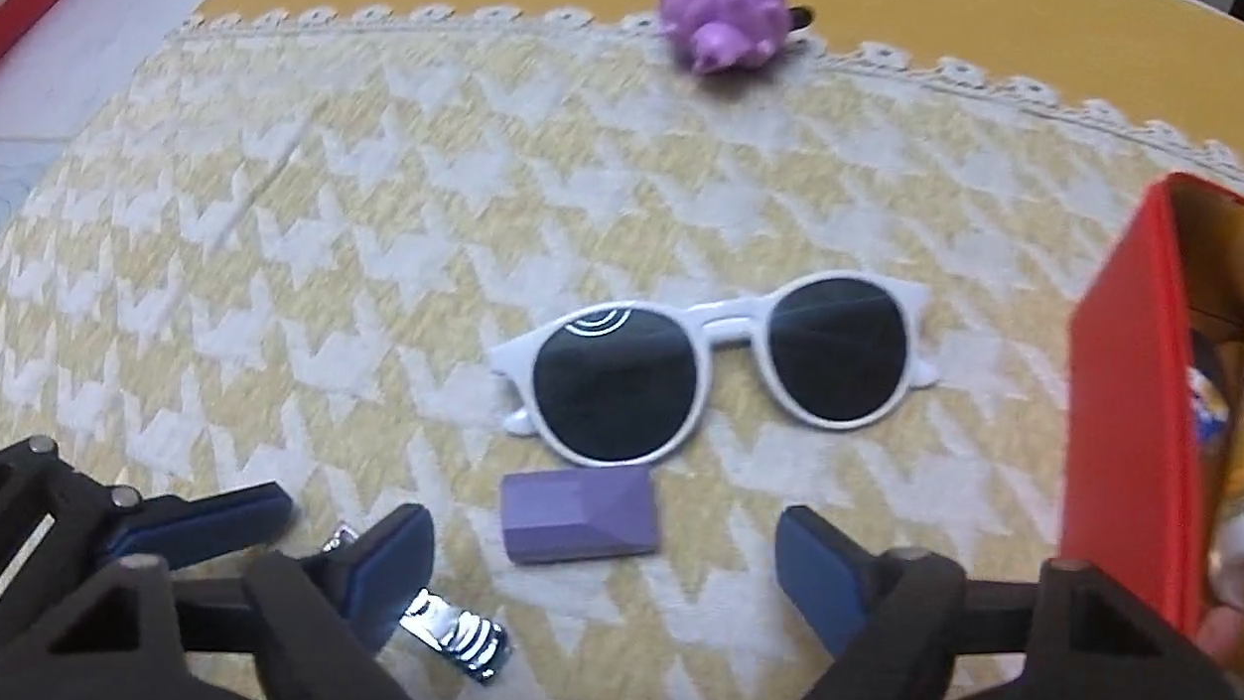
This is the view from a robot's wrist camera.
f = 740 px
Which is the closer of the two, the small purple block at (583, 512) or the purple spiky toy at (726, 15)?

small purple block

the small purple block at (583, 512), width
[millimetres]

22

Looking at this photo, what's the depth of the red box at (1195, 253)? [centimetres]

17.7

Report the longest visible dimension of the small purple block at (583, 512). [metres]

0.038

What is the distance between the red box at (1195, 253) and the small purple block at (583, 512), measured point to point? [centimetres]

20.4

